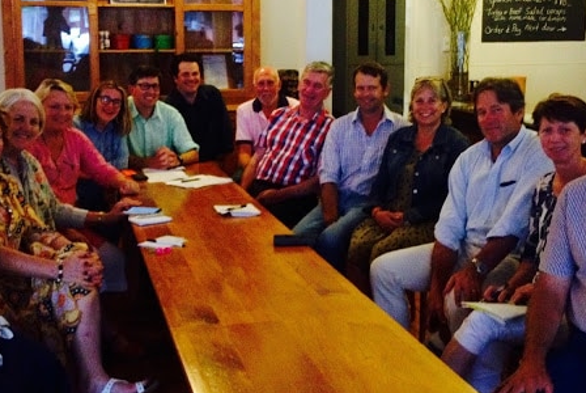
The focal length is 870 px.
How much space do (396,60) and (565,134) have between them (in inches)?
183

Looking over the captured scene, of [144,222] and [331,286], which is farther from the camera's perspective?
[144,222]

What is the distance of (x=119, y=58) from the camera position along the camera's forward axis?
6.28m

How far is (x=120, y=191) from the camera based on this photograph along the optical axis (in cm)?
397

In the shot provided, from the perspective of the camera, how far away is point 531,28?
7.58m

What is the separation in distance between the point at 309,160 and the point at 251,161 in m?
0.41

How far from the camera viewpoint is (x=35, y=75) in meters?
6.07

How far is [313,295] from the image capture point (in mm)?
2477

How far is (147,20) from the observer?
6.30 m

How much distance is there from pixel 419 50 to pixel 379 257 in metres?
4.15

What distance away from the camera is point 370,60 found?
7208mm

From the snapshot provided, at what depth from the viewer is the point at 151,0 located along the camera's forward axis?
6.23m

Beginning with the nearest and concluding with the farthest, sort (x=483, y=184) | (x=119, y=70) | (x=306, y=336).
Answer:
1. (x=306, y=336)
2. (x=483, y=184)
3. (x=119, y=70)

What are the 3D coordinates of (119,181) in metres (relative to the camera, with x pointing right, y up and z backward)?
(-0.80, 0.07, -4.01)

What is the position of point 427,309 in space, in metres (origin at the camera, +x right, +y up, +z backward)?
(0.54, -0.45, -3.51)

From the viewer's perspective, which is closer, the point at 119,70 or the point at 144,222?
the point at 144,222

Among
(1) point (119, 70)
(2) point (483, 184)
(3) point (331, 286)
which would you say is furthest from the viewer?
(1) point (119, 70)

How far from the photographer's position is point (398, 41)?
7.27 m

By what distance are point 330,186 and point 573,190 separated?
193 centimetres

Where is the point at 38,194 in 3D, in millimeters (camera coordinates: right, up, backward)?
(-948, 7, -3233)

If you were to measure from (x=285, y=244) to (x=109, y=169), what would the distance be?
1380 millimetres

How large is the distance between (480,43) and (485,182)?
4538mm

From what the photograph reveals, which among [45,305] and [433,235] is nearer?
[45,305]
